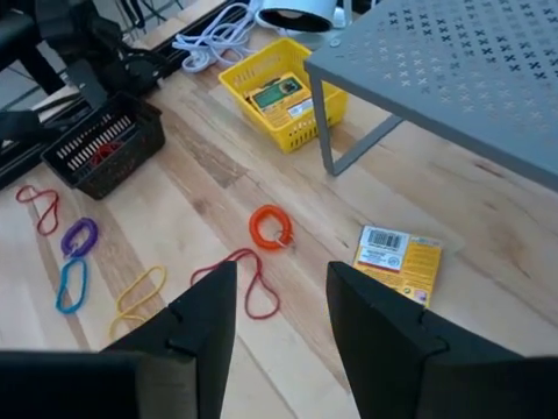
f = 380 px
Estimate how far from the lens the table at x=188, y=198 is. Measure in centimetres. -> 46.9 cm.
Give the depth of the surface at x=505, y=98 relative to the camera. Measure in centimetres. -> 25.1 cm.
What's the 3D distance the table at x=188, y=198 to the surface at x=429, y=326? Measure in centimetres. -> 42.5 cm.
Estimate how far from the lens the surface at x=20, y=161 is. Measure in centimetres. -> 56.8 cm.
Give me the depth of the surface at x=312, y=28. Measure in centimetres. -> 57.2 cm.
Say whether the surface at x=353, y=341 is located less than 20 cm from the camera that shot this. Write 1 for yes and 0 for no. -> 1
